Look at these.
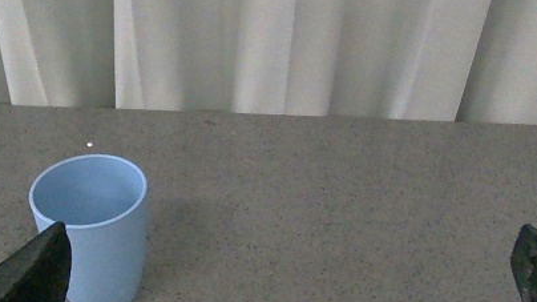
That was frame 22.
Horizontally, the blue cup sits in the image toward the left.
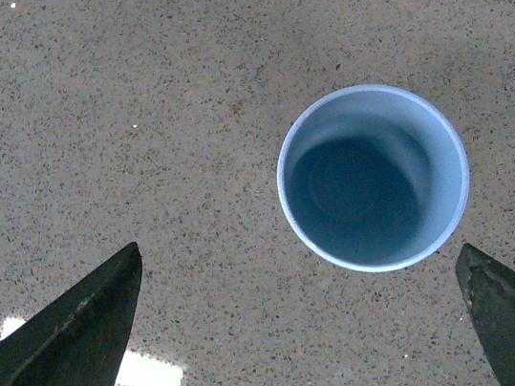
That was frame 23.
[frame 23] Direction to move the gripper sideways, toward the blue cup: right.
